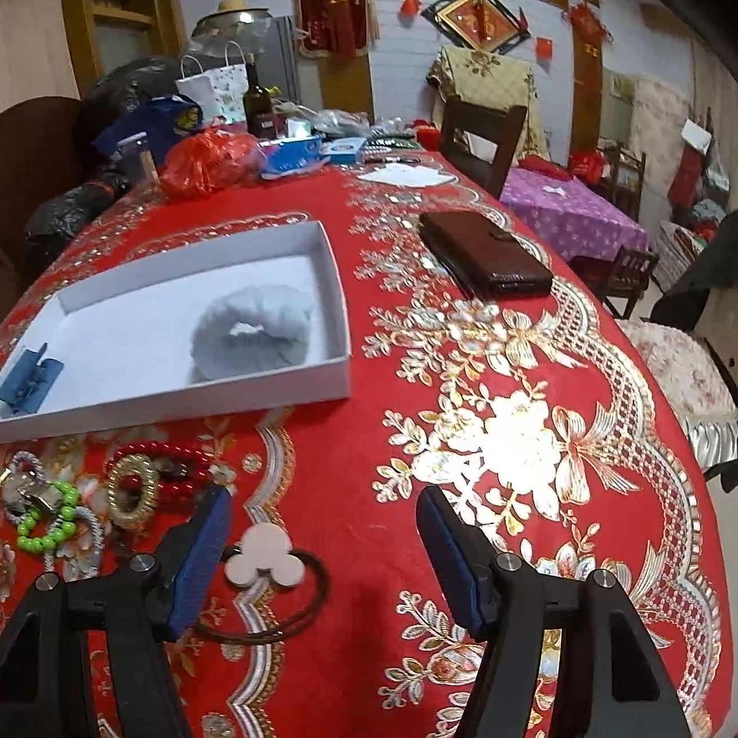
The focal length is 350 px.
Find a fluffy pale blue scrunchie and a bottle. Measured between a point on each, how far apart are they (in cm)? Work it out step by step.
Fluffy pale blue scrunchie: at (257, 329), depth ≈ 21.2 cm
Bottle: at (260, 108), depth ≈ 66.7 cm
Gap in the image plane ≈ 73.5 cm
Depth gap = 66.7 - 21.2 = 45.5 cm
Distance = sqrt(gap in the image plane^2 + depth gap^2) = sqrt(73.5^2 + 45.5^2) = 86.4 cm
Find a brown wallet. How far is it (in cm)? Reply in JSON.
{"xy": [484, 257], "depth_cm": 27.5}
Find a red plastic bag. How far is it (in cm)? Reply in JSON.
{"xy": [216, 160], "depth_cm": 54.4}
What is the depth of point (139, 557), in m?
0.075
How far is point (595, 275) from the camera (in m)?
1.081
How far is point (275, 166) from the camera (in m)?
0.549
